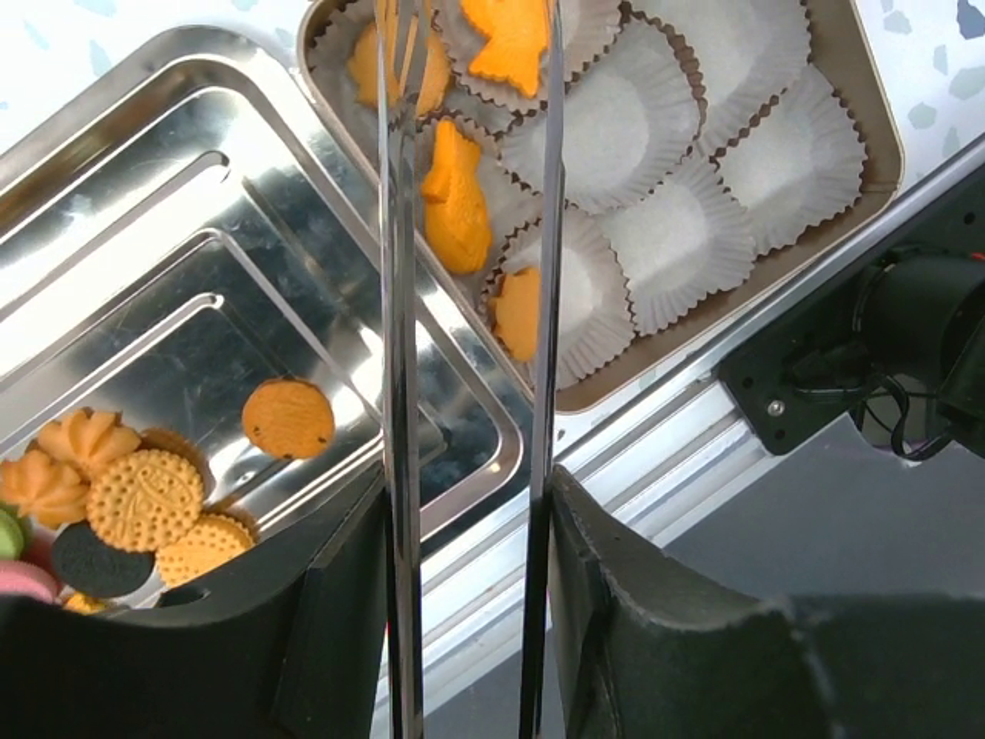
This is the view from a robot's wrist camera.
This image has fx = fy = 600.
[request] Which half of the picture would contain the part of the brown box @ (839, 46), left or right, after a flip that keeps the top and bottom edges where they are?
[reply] left
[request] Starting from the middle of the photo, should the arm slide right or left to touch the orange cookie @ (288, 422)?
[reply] left
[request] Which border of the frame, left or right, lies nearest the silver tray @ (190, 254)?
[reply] left
